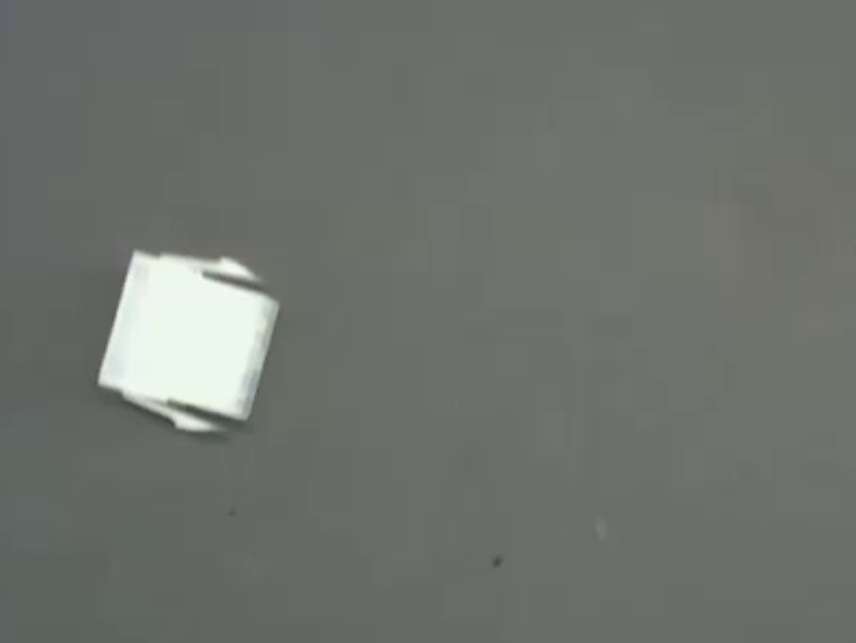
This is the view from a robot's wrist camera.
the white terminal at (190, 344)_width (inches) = 1.1
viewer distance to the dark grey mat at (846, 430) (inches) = 9.5
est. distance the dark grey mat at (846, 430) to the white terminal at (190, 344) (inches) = 4.7
